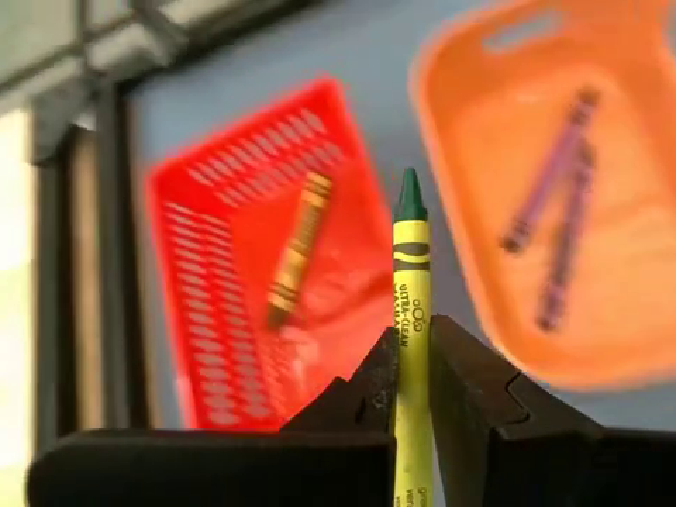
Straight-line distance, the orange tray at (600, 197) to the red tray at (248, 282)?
Roughly 7.6 inches in a straight line.

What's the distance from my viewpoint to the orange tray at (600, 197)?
8.5 inches.

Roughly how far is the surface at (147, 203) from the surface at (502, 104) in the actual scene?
Around 9.4 inches, point to point.

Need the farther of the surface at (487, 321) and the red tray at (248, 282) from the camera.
The farther one is the red tray at (248, 282).

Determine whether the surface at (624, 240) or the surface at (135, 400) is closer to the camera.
Pretty sure it's the surface at (624, 240).

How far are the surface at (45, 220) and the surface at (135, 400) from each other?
The distance is about 6.1 inches.

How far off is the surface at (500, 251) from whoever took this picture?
Depth: 8.9 inches.

